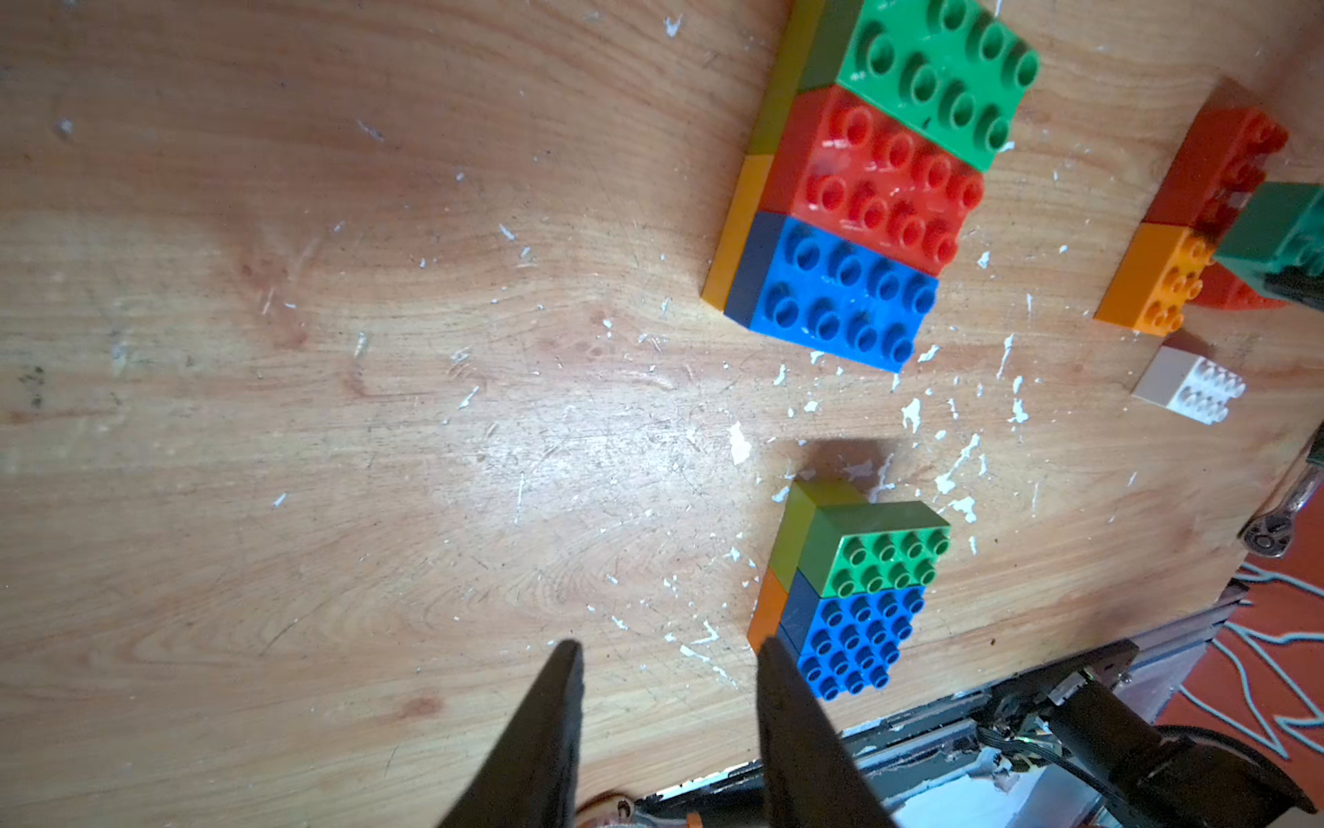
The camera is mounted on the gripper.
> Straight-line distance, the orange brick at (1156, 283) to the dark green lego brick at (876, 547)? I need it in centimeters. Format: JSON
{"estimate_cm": 19.3}
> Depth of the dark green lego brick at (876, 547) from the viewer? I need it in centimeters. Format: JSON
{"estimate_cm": 20.0}
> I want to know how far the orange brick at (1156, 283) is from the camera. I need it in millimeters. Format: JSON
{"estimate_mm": 230}
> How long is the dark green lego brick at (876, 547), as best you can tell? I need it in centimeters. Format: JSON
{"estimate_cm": 6.7}
